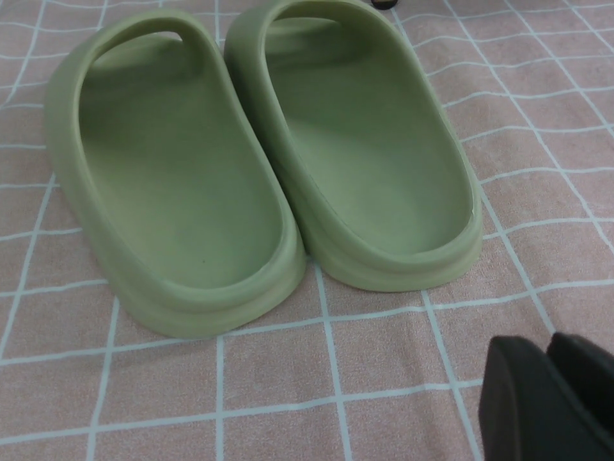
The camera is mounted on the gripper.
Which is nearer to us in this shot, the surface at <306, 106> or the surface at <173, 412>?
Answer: The surface at <173, 412>
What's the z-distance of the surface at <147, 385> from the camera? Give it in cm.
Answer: 23.9 centimeters
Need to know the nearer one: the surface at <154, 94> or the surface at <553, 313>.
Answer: The surface at <553, 313>
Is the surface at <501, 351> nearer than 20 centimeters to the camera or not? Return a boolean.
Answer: True
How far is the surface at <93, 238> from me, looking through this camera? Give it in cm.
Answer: 26.9 centimeters
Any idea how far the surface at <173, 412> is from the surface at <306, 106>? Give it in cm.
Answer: 19.5 centimeters
